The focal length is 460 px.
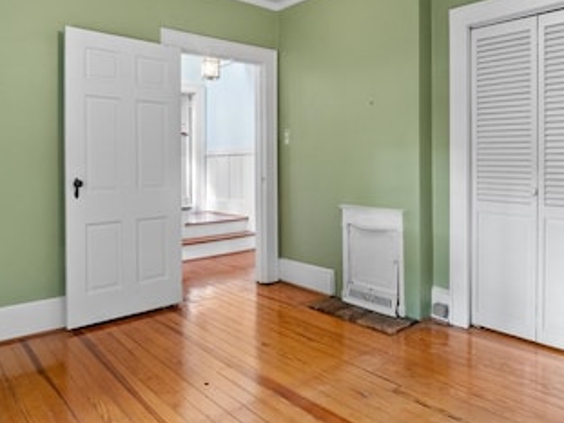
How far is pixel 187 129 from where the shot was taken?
7543 millimetres

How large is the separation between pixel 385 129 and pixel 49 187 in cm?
248

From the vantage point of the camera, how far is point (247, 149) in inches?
268

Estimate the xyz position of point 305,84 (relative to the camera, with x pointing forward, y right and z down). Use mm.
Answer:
(4270, 240, -1211)

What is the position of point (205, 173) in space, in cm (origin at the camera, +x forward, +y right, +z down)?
(766, -114, -66)

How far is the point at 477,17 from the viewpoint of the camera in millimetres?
2846

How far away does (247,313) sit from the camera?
153 inches

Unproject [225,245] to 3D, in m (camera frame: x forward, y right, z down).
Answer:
(6.15, -0.64, 0.38)

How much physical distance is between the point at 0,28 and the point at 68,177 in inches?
42.6

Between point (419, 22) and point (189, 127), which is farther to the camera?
point (189, 127)

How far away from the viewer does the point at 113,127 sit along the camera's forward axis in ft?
12.2

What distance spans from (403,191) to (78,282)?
2.42 metres

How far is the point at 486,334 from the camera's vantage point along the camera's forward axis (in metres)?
3.10

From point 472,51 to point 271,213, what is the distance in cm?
247

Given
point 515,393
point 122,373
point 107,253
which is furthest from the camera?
point 107,253

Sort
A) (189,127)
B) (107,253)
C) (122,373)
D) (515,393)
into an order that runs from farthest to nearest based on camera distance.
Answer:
(189,127)
(107,253)
(122,373)
(515,393)

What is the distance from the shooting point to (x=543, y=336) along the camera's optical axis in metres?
2.85

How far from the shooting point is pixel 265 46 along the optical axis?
4444 millimetres

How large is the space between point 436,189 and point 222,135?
461cm

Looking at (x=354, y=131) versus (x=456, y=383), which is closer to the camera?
(x=456, y=383)

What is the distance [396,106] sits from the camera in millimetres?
3387

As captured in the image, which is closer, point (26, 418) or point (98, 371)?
point (26, 418)

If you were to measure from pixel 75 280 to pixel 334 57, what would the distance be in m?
2.61
